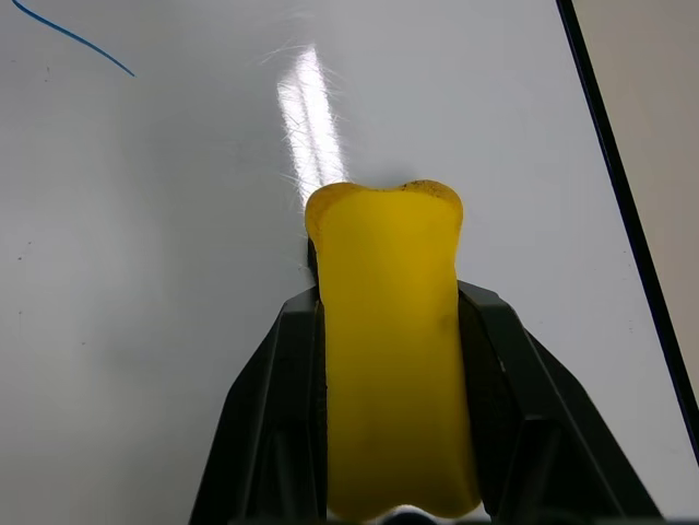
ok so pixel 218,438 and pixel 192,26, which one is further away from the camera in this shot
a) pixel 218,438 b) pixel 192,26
b
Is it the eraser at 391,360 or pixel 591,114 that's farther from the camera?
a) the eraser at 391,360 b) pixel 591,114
b
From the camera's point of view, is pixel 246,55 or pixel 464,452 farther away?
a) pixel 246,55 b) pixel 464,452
a
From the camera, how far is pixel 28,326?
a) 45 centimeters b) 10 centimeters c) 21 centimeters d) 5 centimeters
b
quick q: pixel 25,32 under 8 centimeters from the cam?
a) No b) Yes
a
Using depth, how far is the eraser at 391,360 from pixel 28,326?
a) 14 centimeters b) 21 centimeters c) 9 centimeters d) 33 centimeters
c
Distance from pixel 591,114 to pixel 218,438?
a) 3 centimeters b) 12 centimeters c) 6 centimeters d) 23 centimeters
b
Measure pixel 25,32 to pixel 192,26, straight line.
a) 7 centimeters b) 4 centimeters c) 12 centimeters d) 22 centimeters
b
